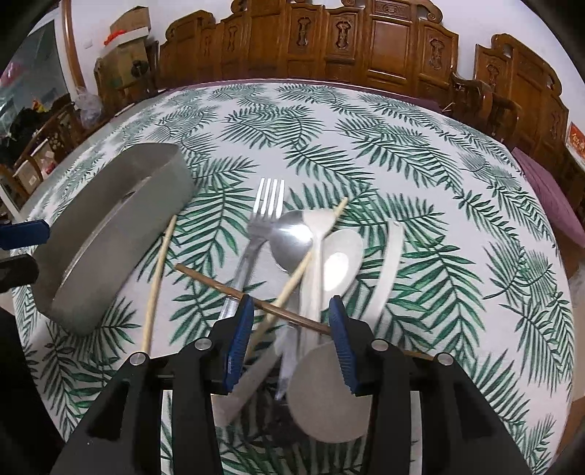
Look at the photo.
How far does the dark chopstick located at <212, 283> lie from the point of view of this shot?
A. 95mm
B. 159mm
B
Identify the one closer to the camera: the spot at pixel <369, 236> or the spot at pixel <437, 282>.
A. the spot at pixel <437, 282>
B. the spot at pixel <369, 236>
A
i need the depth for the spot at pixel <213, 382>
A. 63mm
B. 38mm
A
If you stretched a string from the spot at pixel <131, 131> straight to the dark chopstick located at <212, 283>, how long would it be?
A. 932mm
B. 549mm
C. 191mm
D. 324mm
B
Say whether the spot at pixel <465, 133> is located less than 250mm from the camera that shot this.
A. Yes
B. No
B
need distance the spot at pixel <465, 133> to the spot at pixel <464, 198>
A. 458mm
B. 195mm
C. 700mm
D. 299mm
D
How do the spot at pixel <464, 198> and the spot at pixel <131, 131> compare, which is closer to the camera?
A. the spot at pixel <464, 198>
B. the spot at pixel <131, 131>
A
